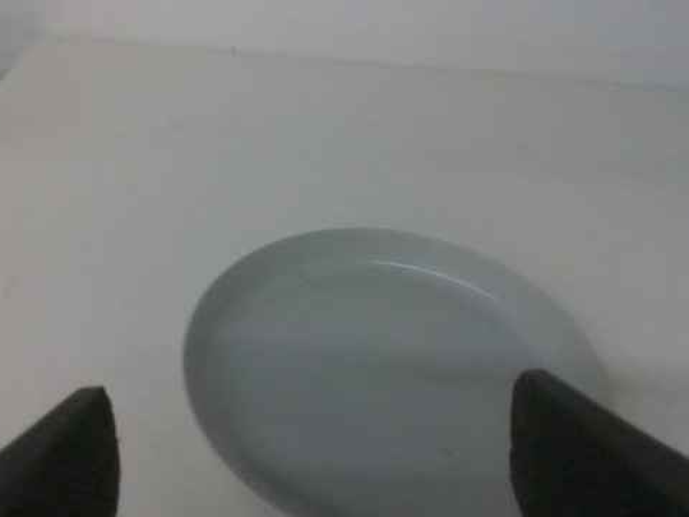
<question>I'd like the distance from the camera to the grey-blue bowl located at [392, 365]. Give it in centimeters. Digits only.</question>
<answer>30.0</answer>
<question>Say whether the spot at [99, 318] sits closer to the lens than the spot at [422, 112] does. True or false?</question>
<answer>true</answer>
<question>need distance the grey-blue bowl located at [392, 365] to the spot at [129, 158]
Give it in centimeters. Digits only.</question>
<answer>23.7</answer>
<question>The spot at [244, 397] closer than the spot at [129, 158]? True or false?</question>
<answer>true</answer>
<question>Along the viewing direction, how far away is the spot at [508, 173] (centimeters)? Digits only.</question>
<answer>46.4</answer>
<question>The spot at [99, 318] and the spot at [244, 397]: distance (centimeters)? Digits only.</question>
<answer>8.5</answer>
